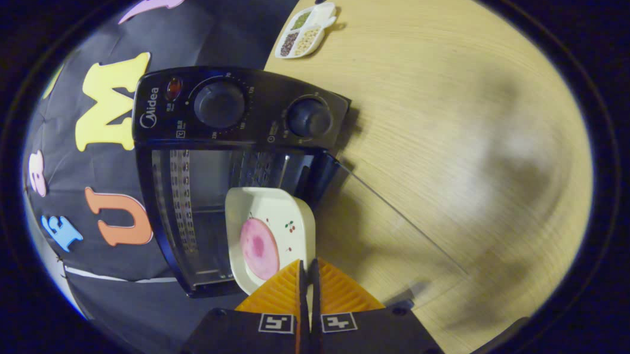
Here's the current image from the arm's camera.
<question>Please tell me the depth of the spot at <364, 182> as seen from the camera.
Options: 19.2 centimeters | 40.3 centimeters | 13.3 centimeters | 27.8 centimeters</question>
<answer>19.2 centimeters</answer>
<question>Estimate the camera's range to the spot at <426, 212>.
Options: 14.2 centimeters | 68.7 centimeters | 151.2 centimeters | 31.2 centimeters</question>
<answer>14.2 centimeters</answer>
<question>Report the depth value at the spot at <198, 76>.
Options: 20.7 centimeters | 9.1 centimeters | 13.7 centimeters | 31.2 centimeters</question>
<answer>9.1 centimeters</answer>
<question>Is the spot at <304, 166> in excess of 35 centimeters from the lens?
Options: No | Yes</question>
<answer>No</answer>
